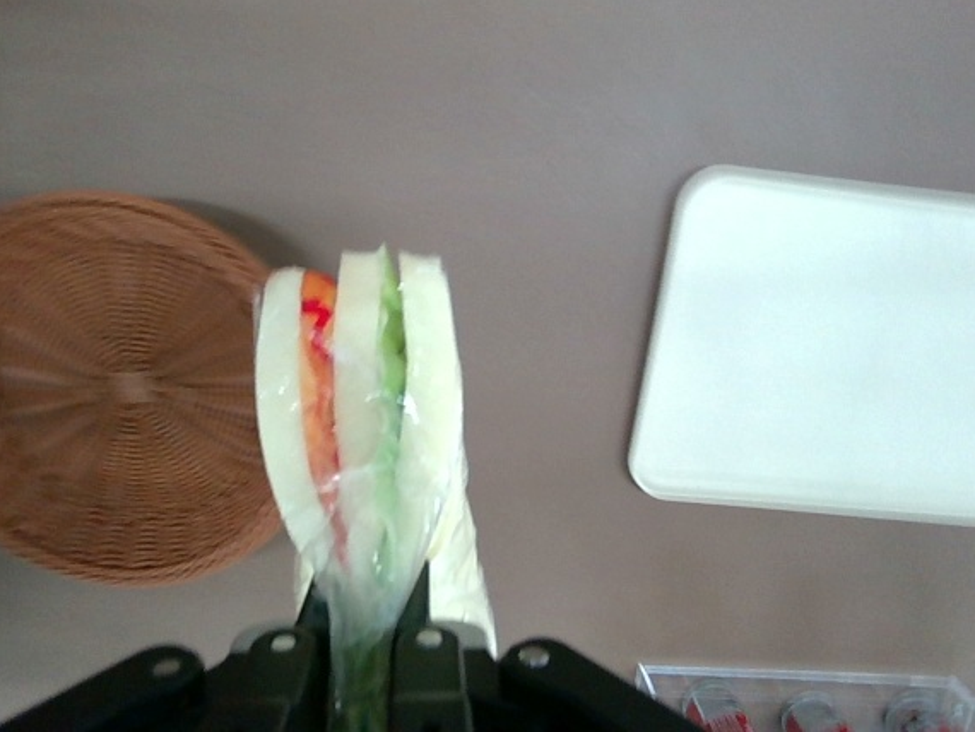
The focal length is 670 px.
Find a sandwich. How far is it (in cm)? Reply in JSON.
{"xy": [358, 423], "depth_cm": 13.8}
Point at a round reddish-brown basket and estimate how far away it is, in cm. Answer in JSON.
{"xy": [82, 382], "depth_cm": 49.8}
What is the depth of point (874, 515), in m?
0.565
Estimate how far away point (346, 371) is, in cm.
14.2
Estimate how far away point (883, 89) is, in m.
0.480
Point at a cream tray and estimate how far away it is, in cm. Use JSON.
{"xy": [835, 349], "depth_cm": 52.6}
